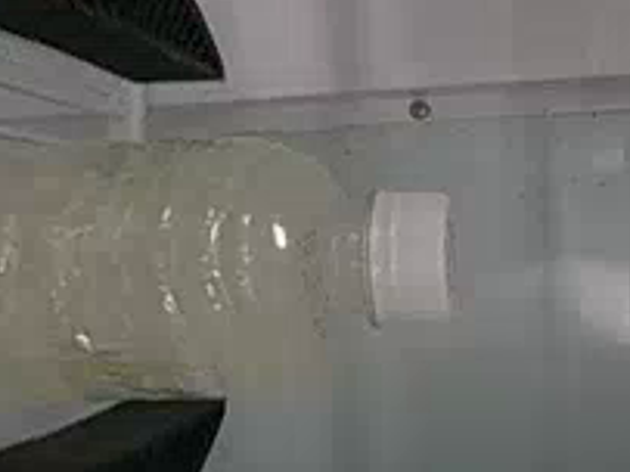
As the crow flies, the white cap at (x=411, y=253) to the pale bottle at (x=237, y=265) is 3.7 cm.
The camera is separated from the white cap at (x=411, y=253) by 14.4 cm.
Between the surface at (x=54, y=445) and the surface at (x=547, y=439), the one that comes first in depth is the surface at (x=54, y=445).
